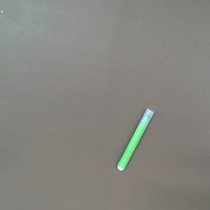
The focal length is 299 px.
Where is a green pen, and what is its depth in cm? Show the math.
Pixel: (134, 141)
Endpoints: (119, 169), (150, 110)
Size in the image = √((150 − 119)² + (169 − 110)²) = 67 px
True size ≈ 13.3 cm
Distance from the camera = focal length × true size ÷ size in the image = 299 × 13.3 ÷ 67 = 59.4 cm
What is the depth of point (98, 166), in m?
0.600
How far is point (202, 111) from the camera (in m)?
0.571
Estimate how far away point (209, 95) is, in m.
0.565
